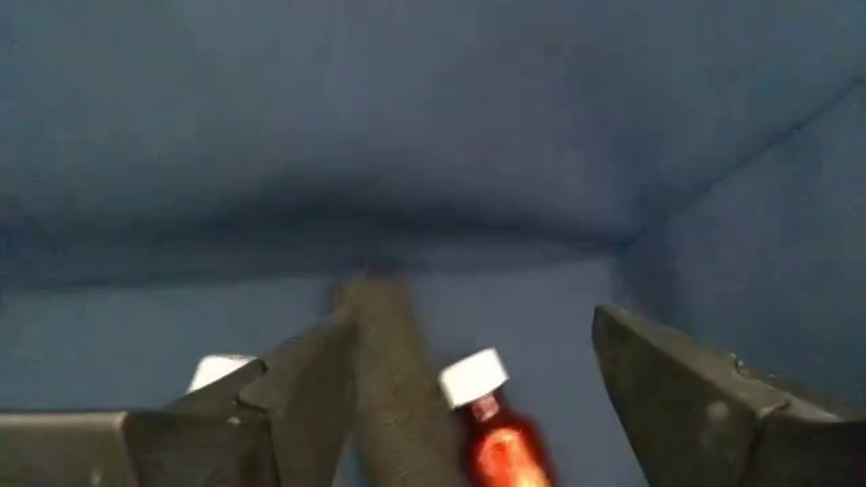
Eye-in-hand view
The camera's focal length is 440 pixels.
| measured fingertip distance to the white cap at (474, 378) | 13.7 cm |
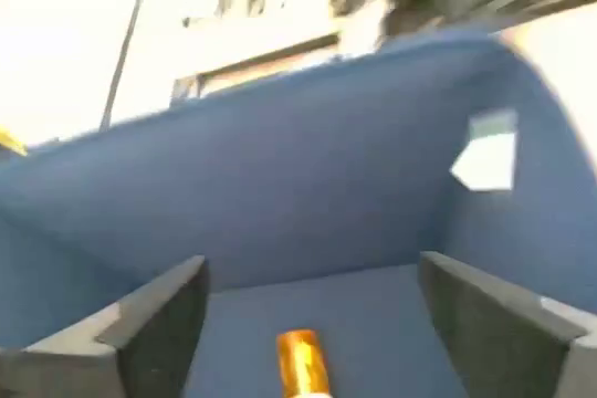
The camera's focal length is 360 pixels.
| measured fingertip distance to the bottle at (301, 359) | 25.1 cm |
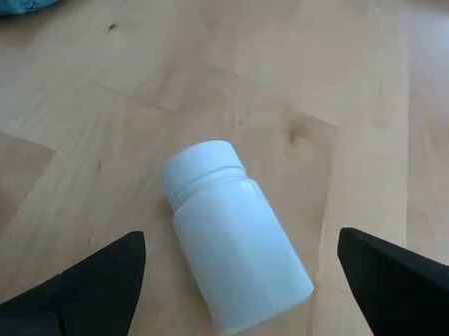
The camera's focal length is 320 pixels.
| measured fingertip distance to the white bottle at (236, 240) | 0.3 cm |
